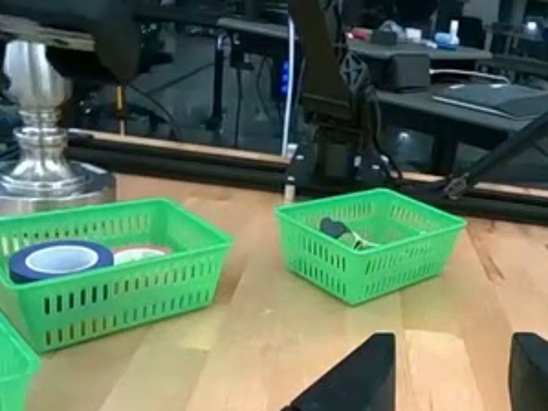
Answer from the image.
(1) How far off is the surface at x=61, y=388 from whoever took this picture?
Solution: It's about 38 centimetres away.
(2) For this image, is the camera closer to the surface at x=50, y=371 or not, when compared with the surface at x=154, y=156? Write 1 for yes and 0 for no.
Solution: 1
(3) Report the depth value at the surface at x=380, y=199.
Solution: The depth is 63 centimetres.
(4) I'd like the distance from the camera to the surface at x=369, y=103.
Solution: I'd estimate 71 centimetres.
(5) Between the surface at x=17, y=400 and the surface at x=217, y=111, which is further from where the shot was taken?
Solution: My answer is the surface at x=217, y=111.
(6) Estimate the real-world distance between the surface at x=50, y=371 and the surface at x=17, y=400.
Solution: I get 8 centimetres.
